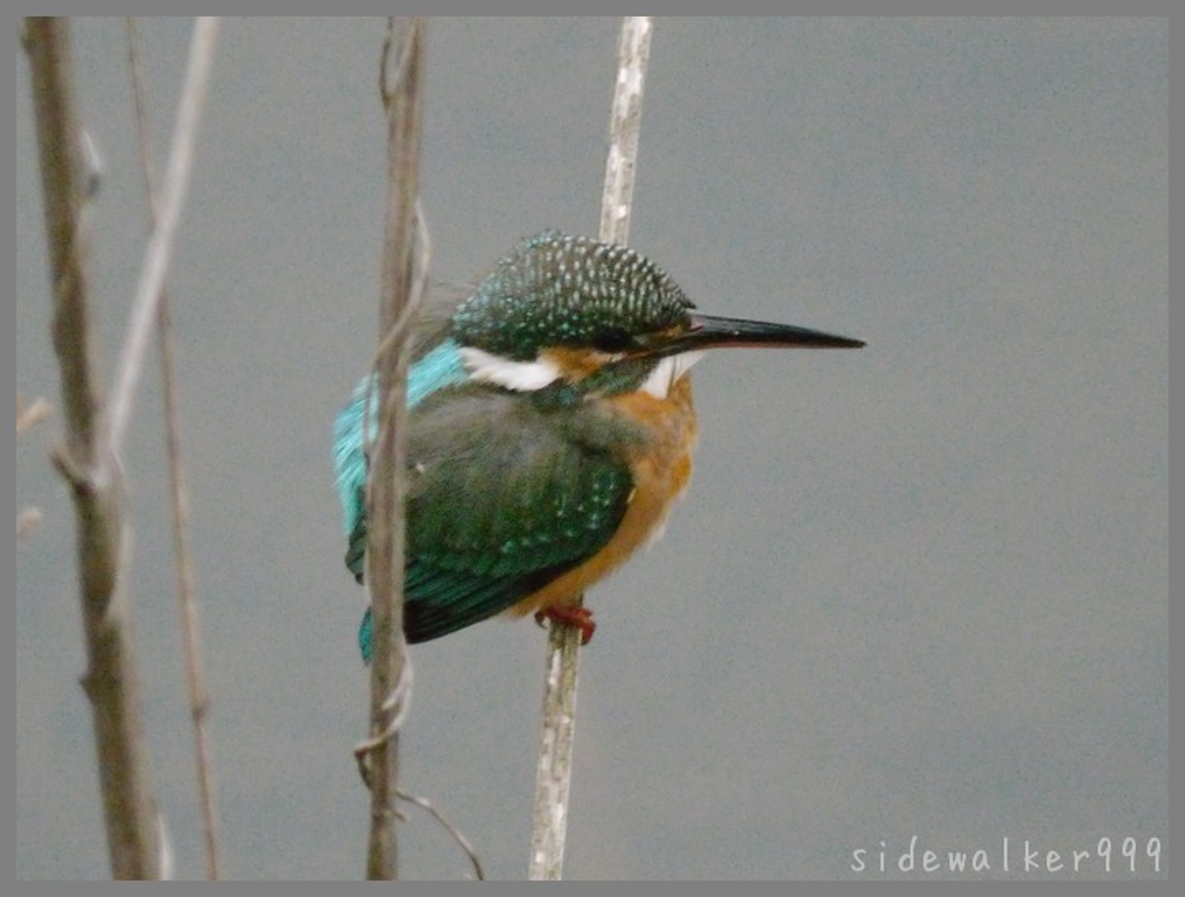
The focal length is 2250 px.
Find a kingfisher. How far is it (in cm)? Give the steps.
Location: (542, 433)
Edge pixels: (359, 646), (670, 280)
Size in pixels = sqrt((670 - 359)^2 + (646 - 280)^2) = 480 px
True size: about 9.0 cm
Distance = focal length * true size / size in pixels = 2250 * 9.0 / 480 = 42.2 cm
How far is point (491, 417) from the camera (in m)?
0.42
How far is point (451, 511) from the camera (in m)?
0.42
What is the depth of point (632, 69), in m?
0.40
